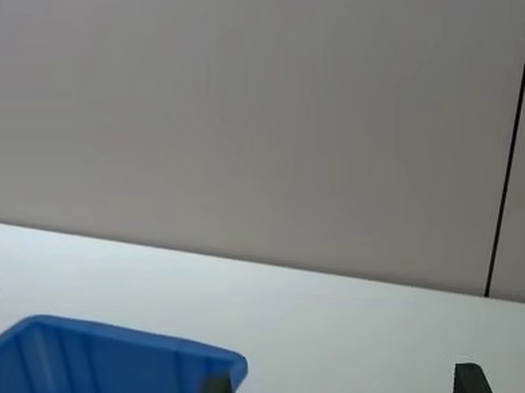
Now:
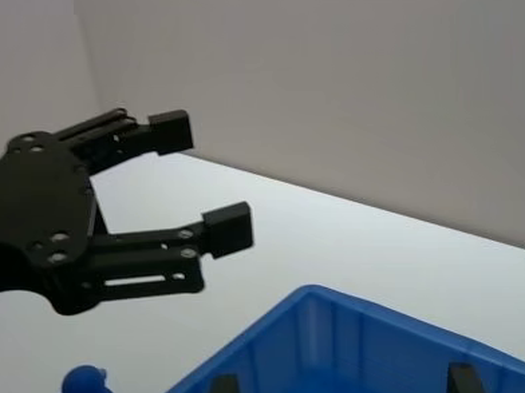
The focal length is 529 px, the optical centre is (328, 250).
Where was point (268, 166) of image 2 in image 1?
[22, 214]
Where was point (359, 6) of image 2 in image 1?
[87, 55]
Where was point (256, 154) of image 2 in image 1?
[7, 203]
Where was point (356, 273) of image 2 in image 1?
[109, 305]
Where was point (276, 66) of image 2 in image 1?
[14, 113]
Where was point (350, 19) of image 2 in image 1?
[80, 67]
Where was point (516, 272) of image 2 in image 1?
[259, 284]
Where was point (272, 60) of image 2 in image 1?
[9, 108]
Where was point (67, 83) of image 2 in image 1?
out of view
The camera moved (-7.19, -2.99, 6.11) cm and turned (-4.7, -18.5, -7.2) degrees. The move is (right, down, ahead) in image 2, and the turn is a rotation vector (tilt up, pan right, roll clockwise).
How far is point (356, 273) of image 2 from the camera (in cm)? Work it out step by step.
In image 1: (109, 305)
Lens distortion: small
Without the rotation = (109, 305) rotated by (4.7, 18.5, 7.2) degrees = (289, 243)
Parallax in x = 289 - 356 = -67 px
Pixels from centre = 289 - 328 = -39 px
Depth = (focal length × move right - pixels from centre × move ahead) / parallax = (529 × (-7.19) - (-39) × 6.11) / (-67) = (-3803.51 - (-238.29)) / (-67) = -3565.22 / (-67) = 53.2 cm
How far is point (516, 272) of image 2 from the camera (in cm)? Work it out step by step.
In image 1: (259, 284)
Lens distortion: small
Without the rotation = (259, 284) rotated by (4.7, 18.5, 7.2) degrees = (430, 242)
Parallax in x = 430 - 516 = -86 px
Pixels from centre = 430 - 328 = 102 px
Depth = (focal length × move right - pixels from centre × move ahead) / parallax = (529 × (-7.19) - 102 × 6.11) / (-86) = (-3803.51 - 623.22) / (-86) = -4426.73 / (-86) = 51.5 cm
